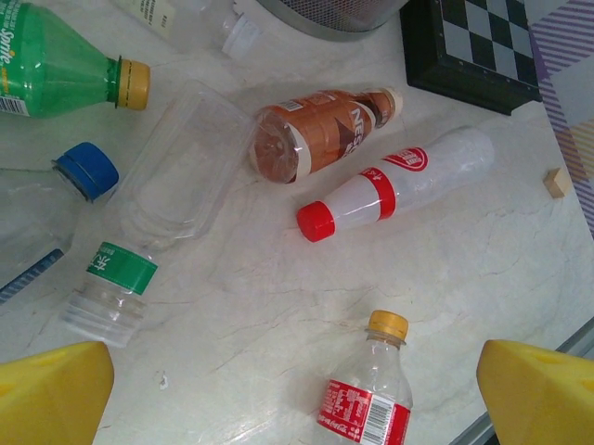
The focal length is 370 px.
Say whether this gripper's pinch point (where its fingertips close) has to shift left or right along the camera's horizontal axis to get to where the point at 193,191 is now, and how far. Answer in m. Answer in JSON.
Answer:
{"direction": "left", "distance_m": 0.059}

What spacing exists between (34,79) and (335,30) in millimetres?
258

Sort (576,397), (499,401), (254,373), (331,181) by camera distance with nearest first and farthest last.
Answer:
(576,397) < (499,401) < (254,373) < (331,181)

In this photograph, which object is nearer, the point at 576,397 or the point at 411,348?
the point at 576,397

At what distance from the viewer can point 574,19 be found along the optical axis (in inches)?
21.00

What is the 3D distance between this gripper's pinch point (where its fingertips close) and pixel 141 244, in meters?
0.139

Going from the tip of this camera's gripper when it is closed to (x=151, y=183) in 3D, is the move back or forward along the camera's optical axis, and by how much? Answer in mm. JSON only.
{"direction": "forward", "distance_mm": 115}

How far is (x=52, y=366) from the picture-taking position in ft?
0.245

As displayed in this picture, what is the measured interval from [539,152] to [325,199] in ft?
1.246

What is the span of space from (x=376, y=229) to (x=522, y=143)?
0.946 feet

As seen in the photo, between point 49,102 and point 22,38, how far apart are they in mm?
33

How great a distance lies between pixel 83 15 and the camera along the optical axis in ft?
0.844

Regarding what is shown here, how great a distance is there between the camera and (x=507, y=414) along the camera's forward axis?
0.083 metres

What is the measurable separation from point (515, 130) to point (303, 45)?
31.9cm

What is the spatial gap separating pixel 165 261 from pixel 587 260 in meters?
0.556

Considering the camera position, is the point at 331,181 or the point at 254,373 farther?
the point at 331,181

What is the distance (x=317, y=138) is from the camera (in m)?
0.252

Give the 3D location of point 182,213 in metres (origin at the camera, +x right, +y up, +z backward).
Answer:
(-0.063, 0.006, -0.209)

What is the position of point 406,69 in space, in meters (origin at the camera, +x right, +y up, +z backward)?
(0.127, 0.171, -0.402)

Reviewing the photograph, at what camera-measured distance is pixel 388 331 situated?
0.275 metres

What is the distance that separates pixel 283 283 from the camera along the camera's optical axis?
28.9 cm

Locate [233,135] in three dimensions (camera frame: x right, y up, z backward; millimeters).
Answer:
(-37, 56, -233)

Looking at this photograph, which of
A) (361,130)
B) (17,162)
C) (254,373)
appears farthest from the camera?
(361,130)

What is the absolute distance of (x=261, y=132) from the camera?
0.868 feet

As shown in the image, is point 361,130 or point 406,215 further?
point 406,215

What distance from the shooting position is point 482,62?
400 mm

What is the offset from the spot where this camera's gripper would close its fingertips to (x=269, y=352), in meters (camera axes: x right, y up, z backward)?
(-0.017, -0.062, -0.180)
